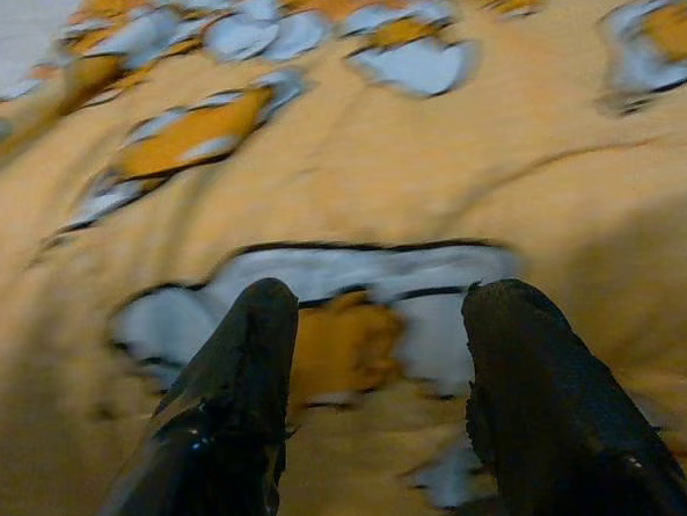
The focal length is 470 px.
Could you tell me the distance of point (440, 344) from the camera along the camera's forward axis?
1.197ft

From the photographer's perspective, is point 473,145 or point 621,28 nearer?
point 473,145

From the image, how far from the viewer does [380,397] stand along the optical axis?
0.388 metres

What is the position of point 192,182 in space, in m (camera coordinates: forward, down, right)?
(0.359, -0.057, -0.114)

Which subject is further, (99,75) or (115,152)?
(99,75)

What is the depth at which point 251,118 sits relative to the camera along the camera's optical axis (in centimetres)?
41.7

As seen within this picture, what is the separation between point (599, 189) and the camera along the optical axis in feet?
1.131

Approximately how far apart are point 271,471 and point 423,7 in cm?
61.6

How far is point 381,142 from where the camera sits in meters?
0.390

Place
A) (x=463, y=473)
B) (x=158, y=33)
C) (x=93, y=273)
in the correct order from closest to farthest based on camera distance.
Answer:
(x=93, y=273), (x=463, y=473), (x=158, y=33)

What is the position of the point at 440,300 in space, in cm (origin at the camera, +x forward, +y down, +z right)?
(35.1, 3.2, 7.2)

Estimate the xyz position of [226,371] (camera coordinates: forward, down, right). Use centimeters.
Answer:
(6.8, 1.6, -1.7)

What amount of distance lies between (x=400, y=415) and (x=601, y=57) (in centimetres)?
37.8

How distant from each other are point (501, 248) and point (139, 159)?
29.6cm

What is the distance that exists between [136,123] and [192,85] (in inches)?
3.23

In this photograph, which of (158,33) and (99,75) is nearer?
(99,75)

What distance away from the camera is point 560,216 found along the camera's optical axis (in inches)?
13.33

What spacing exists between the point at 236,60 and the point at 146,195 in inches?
9.93

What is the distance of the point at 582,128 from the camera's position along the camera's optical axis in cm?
37.8

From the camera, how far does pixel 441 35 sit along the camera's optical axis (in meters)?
0.516

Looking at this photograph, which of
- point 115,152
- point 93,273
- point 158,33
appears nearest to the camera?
point 93,273

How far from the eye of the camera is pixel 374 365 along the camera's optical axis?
1.210ft

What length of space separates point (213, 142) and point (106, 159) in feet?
0.330
